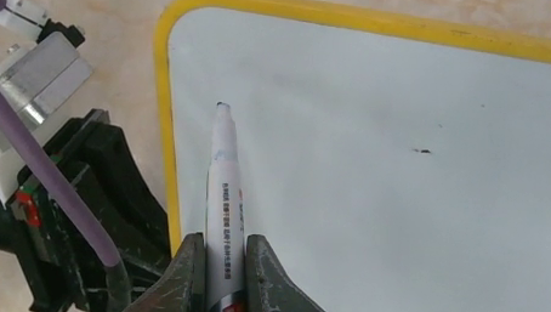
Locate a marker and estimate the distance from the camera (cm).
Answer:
[222,176], 14.4 cm

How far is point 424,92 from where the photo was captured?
0.181 m

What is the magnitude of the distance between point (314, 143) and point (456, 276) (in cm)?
8.8

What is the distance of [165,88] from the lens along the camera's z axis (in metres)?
0.207

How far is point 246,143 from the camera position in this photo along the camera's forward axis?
214mm

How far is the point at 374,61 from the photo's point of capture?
0.587ft

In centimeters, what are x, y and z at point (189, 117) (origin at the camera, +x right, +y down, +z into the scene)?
(-3.5, -1.6, 21.3)

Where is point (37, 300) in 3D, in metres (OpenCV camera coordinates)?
(-0.128, 0.078, 0.272)

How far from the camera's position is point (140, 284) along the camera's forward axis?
0.901 feet

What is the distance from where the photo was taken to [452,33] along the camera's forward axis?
0.548ft

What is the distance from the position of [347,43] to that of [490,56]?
0.146 feet

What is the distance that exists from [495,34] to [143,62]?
0.315 meters

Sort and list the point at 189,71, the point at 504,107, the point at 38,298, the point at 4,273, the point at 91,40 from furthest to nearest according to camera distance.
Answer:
the point at 91,40 → the point at 4,273 → the point at 38,298 → the point at 189,71 → the point at 504,107

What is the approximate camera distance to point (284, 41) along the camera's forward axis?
183mm

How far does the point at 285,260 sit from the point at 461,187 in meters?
0.092

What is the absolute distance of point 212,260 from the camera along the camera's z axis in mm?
112

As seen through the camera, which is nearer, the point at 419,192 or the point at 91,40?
the point at 419,192

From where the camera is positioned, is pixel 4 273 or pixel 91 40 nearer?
pixel 4 273
